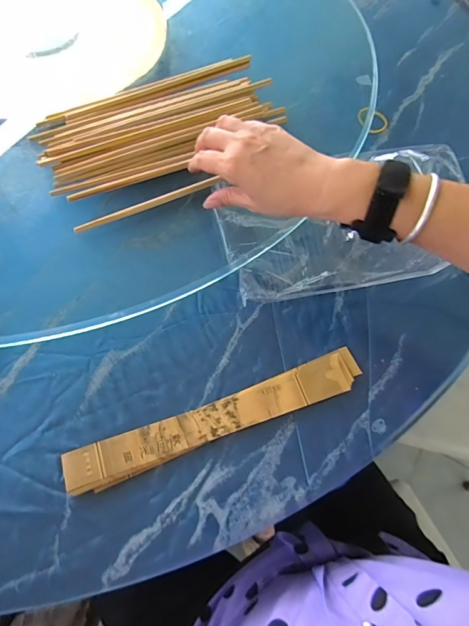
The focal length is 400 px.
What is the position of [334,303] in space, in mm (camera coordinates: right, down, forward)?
(108, -10, 429)

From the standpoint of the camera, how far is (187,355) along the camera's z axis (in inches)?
15.60

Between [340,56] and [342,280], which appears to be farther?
[340,56]

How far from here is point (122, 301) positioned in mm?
395

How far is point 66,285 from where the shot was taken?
1.357ft

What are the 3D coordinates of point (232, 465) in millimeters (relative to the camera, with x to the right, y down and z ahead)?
(-1, 135, 352)

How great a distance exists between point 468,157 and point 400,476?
0.81 meters

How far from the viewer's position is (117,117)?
1.575 feet

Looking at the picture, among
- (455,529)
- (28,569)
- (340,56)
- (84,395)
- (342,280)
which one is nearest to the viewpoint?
(28,569)

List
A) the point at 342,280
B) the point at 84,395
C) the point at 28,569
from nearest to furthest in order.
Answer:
the point at 28,569
the point at 84,395
the point at 342,280

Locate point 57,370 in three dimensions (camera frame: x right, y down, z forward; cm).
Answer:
(-16.9, 5.5, 38.0)

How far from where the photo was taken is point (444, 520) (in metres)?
1.02

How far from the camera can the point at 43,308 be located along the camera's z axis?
40.3 centimetres

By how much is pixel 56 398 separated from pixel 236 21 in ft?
1.94

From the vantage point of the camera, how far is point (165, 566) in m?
0.32

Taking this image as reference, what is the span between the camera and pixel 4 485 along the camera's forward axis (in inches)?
13.11

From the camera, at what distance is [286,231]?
0.43m

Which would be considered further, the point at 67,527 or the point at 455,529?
the point at 455,529

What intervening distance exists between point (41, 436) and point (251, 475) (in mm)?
189

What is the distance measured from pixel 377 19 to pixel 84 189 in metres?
0.58

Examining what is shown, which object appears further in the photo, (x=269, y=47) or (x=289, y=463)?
(x=269, y=47)

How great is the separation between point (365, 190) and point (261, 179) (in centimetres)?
8.8

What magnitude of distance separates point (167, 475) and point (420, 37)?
0.76 metres
